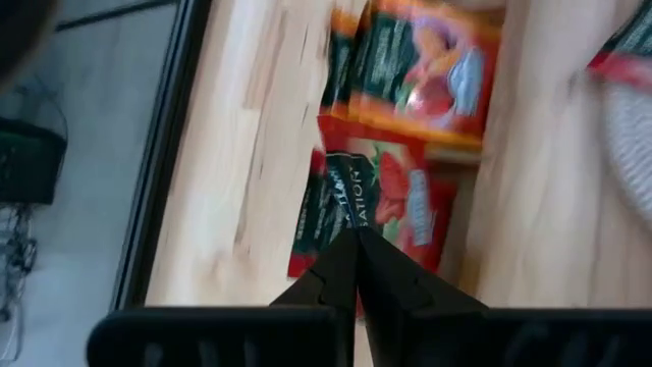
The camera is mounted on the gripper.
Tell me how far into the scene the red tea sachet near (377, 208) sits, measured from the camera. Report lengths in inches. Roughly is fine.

6 inches

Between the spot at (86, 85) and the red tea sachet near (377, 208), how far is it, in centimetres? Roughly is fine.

269 centimetres

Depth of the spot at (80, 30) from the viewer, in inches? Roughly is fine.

92 inches

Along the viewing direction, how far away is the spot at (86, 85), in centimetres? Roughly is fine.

217 centimetres

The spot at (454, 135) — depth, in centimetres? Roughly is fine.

16 centimetres

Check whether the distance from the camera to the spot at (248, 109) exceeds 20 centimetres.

yes

